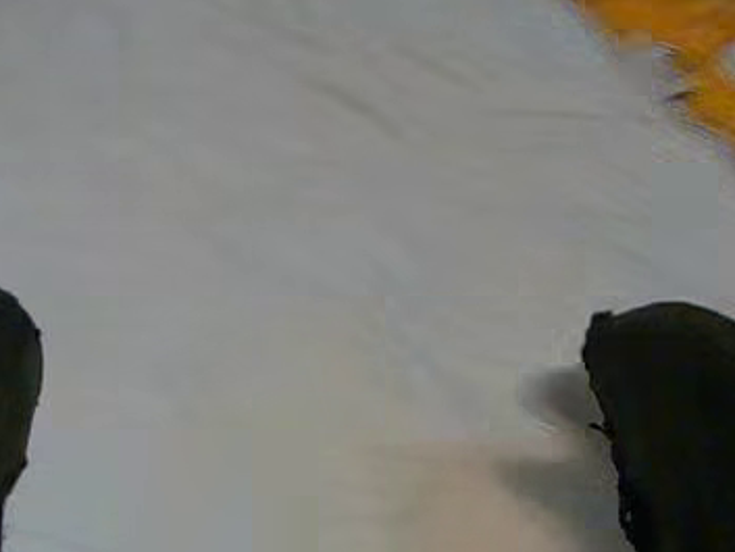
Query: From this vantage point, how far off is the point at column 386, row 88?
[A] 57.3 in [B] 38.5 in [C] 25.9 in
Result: [C]
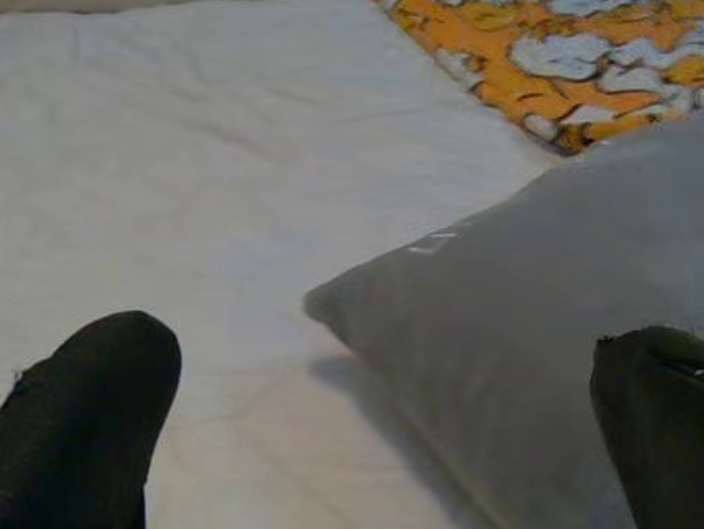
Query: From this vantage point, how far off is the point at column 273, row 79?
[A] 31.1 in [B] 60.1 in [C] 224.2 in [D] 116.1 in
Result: [A]
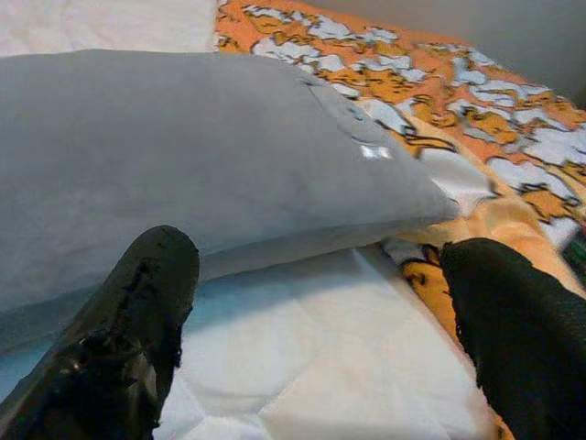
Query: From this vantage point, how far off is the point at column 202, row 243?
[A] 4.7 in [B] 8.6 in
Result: [B]
